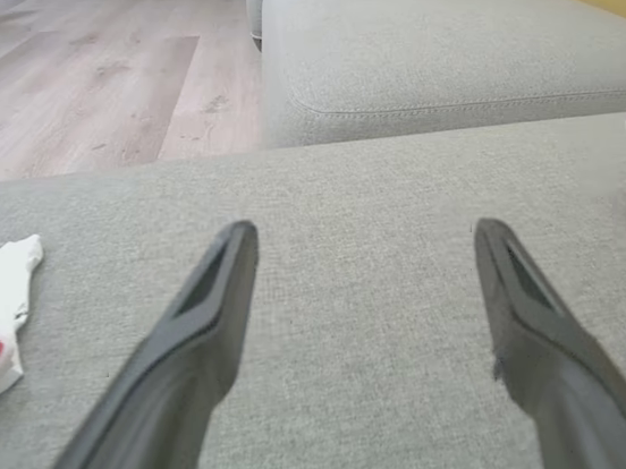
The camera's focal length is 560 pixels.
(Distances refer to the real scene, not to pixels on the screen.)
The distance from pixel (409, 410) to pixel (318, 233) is 11.4 cm.
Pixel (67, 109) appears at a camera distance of 158.8 cm.
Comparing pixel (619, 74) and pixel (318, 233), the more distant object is pixel (619, 74).
